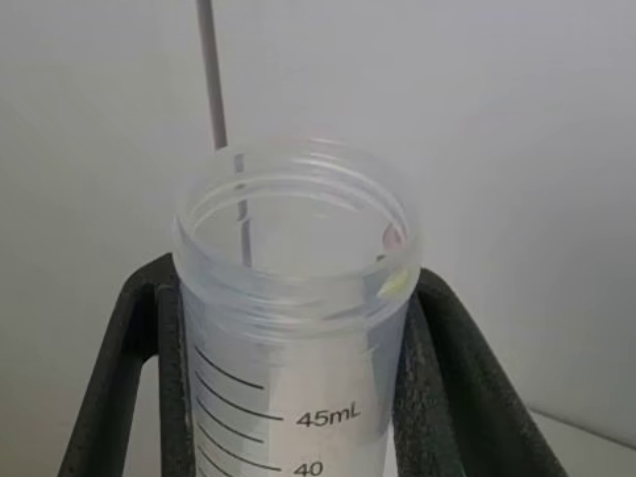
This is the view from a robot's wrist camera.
Distance of the surface at (210, 1) from camera < 600 mm? (Y/N) Y
Report the point-to-point distance between the surface at (13, 365) and the surface at (148, 183). The 3D distance between the surface at (13, 365) and the surface at (148, 183) comes to 350 mm.
distance camera the surface at (361, 13) The z-distance from the camera to the surface at (361, 13) is 281 mm.
Need depth of the surface at (162, 75) from the camera. Relative to the camera, the surface at (162, 75) sits at a depth of 340 mm.
